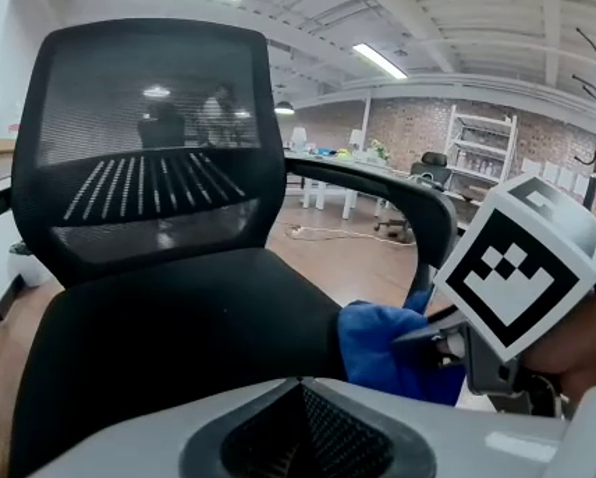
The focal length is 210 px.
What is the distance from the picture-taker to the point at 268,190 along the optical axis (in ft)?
1.415

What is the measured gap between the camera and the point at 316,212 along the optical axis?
9.644ft

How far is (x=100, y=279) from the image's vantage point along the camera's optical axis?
0.320 meters

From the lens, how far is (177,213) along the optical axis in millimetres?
372

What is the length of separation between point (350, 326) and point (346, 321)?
0.014m

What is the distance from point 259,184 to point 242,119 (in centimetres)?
13.6

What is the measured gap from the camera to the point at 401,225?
8.254 ft

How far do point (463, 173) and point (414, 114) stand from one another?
5.573 feet

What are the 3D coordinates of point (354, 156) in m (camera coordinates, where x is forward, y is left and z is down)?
(2.837, -0.762, -1.141)

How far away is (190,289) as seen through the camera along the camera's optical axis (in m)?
0.335

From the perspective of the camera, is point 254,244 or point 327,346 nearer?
point 327,346

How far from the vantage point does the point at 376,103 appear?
4.430 meters

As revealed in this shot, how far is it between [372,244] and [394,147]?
3.379 meters

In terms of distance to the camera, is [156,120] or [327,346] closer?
[327,346]

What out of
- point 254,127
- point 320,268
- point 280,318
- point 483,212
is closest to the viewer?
point 483,212

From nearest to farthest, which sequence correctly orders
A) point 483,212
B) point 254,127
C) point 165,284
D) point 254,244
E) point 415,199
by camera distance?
point 483,212 < point 415,199 < point 165,284 < point 254,127 < point 254,244

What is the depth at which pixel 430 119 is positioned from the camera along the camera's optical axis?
11.929ft

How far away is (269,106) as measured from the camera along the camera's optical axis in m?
0.419

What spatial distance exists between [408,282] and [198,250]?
141.5 cm

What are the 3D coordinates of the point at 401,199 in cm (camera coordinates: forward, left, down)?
(24.4, -12.4, -5.0)

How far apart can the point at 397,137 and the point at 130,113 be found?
5009 millimetres

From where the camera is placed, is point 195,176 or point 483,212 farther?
point 195,176

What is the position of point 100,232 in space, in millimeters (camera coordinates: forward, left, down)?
(294, 344, -28)
